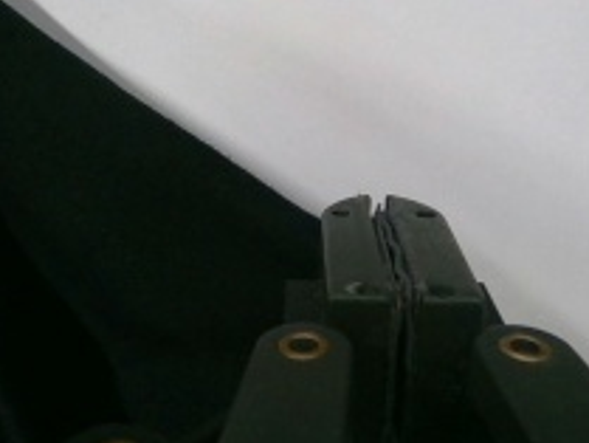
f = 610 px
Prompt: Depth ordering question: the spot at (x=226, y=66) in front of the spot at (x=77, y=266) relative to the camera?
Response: Nope.

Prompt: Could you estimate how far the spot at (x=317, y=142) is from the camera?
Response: About 204 millimeters.

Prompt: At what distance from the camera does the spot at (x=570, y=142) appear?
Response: About 197 millimeters.

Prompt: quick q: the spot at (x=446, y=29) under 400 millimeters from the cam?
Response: Yep.

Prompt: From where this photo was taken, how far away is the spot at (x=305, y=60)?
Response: About 220 millimeters.

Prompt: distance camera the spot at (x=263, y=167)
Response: About 201 millimeters.

